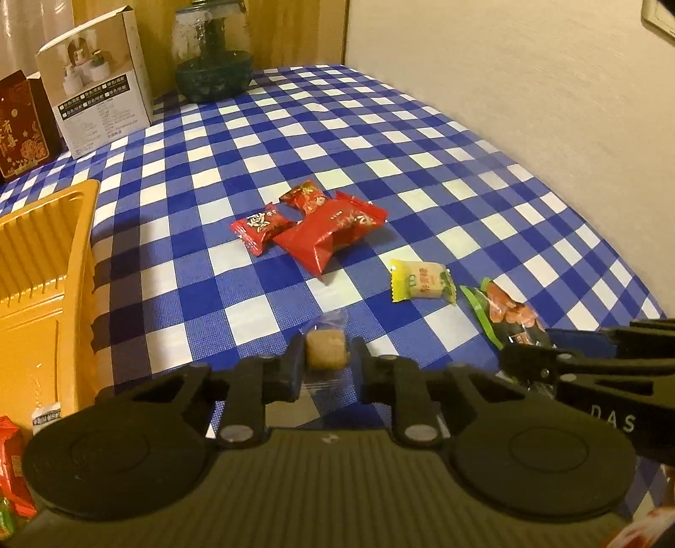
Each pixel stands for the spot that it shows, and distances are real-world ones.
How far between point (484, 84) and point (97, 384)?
505 mm

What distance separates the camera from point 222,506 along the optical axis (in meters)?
0.039

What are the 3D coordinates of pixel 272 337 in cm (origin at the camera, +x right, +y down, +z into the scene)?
(-3.3, 4.1, 17.8)

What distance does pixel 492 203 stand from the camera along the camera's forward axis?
0.275m

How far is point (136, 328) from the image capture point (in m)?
0.175

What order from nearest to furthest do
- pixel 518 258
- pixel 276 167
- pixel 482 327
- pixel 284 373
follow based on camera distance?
1. pixel 284 373
2. pixel 482 327
3. pixel 518 258
4. pixel 276 167

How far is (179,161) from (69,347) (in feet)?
0.842

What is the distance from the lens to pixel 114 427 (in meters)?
0.053

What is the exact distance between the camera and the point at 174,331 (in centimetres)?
17.6

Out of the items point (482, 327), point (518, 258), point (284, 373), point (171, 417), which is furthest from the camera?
point (518, 258)

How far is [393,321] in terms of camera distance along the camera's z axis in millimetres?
189

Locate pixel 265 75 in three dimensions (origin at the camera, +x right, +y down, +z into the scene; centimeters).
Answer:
(-11.9, -35.8, 50.3)

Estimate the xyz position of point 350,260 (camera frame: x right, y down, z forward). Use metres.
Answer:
(0.015, -0.005, 0.219)

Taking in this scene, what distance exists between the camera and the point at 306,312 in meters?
0.190

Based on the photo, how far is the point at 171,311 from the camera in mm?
185

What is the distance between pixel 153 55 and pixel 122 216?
1.177 ft

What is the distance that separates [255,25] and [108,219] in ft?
1.467

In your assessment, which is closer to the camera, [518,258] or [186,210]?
[518,258]

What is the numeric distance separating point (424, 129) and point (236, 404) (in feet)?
1.307

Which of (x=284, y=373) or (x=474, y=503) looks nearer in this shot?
(x=474, y=503)

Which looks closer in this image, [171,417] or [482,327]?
[171,417]

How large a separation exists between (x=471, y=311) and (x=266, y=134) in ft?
0.945

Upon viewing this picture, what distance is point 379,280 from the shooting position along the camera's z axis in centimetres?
20.8
